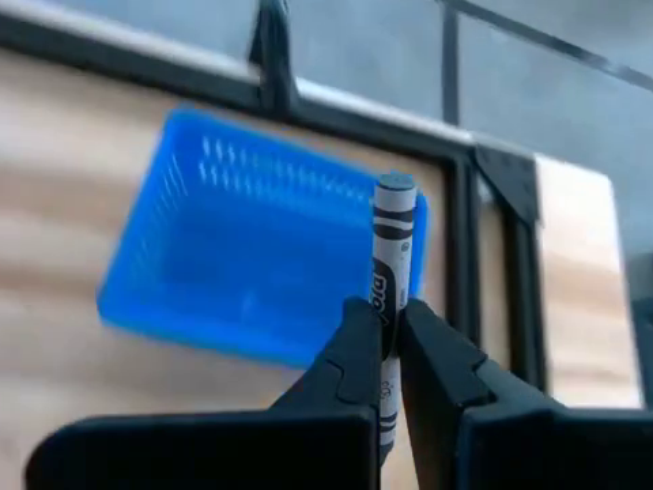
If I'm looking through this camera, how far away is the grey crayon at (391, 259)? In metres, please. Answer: 0.093 metres.
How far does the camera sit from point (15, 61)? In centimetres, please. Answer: 27.7 centimetres.
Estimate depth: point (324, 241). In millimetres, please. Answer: 301 millimetres.
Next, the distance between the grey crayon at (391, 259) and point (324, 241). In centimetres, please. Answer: 20.9 centimetres.
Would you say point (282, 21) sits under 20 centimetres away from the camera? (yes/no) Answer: No.
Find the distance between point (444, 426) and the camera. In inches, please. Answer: 2.5 inches.
